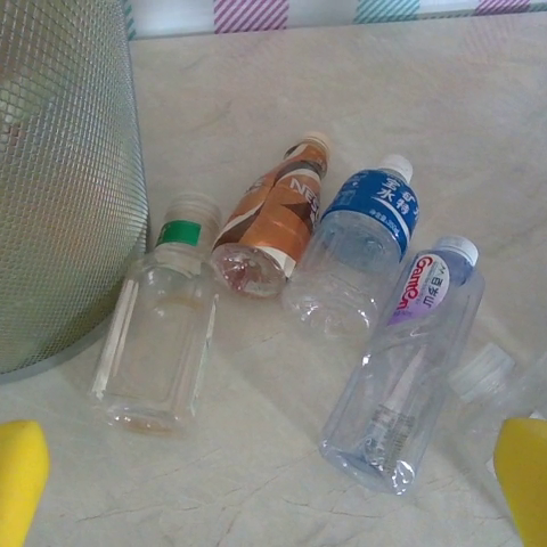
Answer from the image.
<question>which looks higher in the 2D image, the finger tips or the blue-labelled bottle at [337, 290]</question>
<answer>The blue-labelled bottle at [337, 290].</answer>
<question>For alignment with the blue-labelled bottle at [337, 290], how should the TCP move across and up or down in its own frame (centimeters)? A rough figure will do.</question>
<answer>Right: 4 cm, down: 6 cm.</answer>
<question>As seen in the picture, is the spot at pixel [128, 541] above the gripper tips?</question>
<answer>No.</answer>
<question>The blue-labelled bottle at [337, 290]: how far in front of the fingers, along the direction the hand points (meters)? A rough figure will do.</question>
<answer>~0.18 m.</answer>
